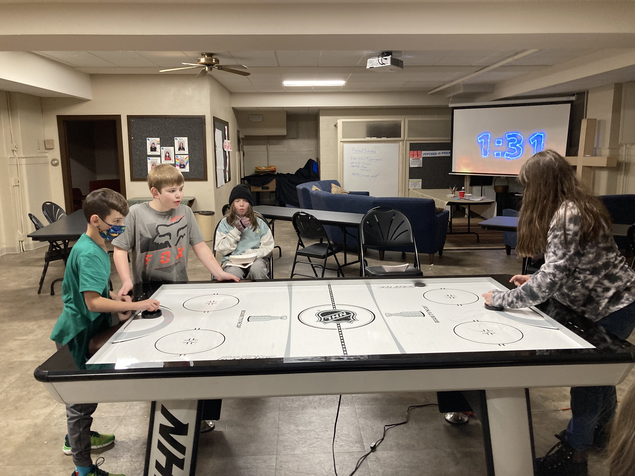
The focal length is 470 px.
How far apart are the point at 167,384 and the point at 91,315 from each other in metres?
0.65

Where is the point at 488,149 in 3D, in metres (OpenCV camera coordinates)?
(3.13, -1.61, 8.59)

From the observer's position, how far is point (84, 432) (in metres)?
1.90

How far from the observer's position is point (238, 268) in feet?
11.6

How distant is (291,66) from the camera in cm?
655

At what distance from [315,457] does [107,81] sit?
6.56m

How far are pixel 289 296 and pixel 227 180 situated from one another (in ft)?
22.3

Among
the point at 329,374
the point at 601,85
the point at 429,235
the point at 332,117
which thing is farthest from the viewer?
the point at 332,117

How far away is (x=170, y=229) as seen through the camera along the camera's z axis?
8.23ft

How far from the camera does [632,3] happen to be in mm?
3705

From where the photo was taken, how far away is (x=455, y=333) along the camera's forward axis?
5.64 feet

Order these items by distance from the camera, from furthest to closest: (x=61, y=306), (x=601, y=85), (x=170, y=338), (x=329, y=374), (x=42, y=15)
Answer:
(x=601, y=85) > (x=61, y=306) > (x=42, y=15) > (x=170, y=338) > (x=329, y=374)

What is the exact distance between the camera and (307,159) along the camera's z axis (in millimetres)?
11672

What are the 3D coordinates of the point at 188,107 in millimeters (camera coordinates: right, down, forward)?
(-1930, -1958, 7035)

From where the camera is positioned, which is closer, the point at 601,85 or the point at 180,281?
the point at 180,281

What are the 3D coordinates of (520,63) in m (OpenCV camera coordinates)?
(2.68, -2.32, 6.23)

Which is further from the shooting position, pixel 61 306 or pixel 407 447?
pixel 61 306

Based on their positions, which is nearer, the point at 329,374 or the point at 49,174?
the point at 329,374

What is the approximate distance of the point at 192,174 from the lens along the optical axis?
23.7ft

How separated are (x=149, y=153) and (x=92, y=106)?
106 cm

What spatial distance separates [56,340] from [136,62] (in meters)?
5.12

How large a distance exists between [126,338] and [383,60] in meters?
4.65

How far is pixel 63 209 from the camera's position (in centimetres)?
721
